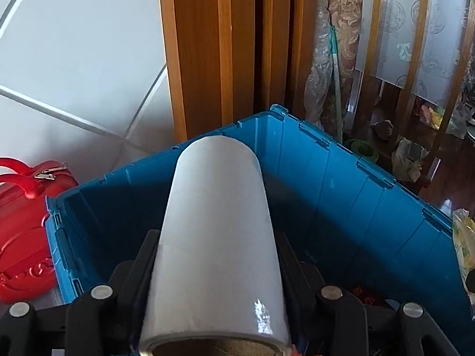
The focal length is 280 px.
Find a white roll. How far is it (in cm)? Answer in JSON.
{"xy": [215, 315], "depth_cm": 6.4}
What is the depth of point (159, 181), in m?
0.423
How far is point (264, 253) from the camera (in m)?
0.089
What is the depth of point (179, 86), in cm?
64.9
